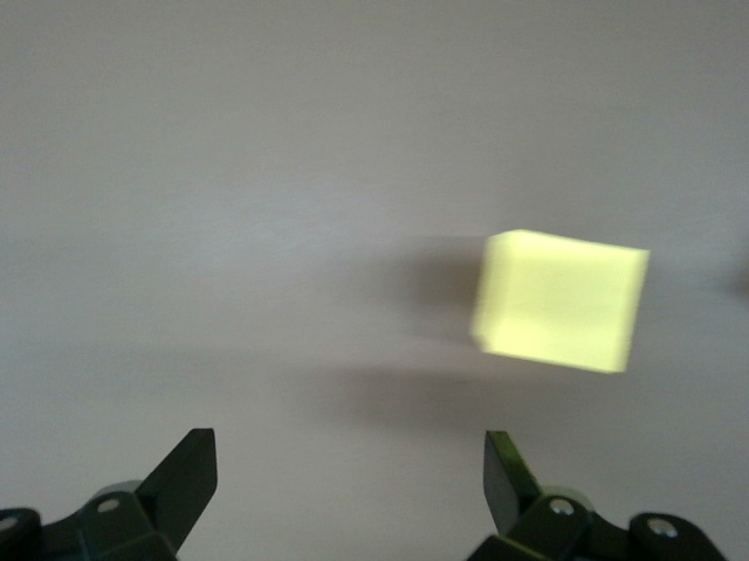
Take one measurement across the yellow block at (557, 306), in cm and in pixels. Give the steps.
Real size ≈ 5.9 cm
Edges: (548, 361), (569, 239)
Size in pixels = √((569 − 548)² + (361 − 239)²) = 124 px
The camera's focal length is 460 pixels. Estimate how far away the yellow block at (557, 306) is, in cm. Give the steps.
Depth = focal length × real size / size in pixels = 460 × 5.9 / 124 = 21.9 cm
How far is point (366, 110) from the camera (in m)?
0.278
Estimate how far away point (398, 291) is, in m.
0.282
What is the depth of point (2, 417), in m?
0.311
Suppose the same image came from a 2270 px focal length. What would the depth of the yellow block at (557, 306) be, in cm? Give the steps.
Depth = focal length × real size / size in pixels = 2270 × 5.9 / 124 = 108.0 cm
